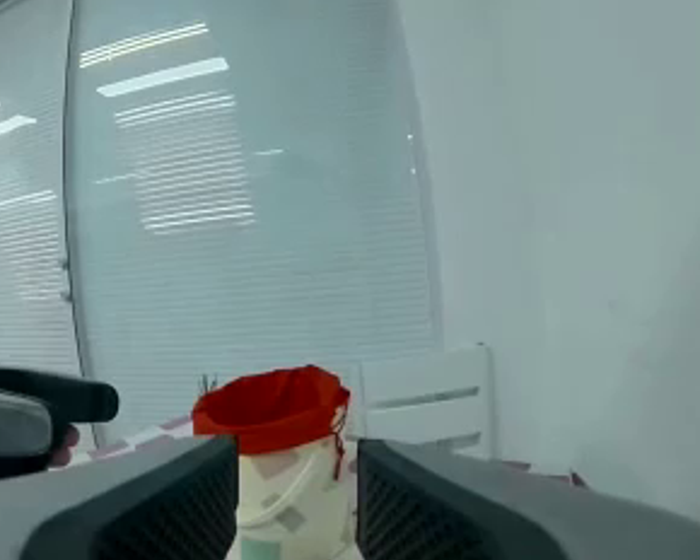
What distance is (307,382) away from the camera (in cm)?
49.4

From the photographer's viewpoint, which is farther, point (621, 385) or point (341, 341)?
point (341, 341)

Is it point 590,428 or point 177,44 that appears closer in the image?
point 590,428

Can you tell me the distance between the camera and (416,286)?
981 mm

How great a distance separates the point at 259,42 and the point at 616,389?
126.2 cm

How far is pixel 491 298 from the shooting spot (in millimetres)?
952

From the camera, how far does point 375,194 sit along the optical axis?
0.967m

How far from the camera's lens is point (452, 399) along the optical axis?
0.938 metres

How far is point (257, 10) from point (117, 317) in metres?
1.058

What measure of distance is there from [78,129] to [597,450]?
1703 millimetres

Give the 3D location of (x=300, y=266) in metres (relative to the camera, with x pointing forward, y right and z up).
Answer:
(0.977, -0.134, 0.036)

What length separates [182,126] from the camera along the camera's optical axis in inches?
37.37

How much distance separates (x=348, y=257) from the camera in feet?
3.203

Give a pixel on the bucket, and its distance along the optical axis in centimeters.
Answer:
[276, 471], 34.1 centimeters

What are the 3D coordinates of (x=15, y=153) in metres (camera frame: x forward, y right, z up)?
(0.927, -1.181, 0.449)

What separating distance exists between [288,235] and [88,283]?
0.668 metres

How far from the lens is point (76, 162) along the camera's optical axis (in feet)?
3.109

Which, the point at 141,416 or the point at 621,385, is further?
the point at 141,416
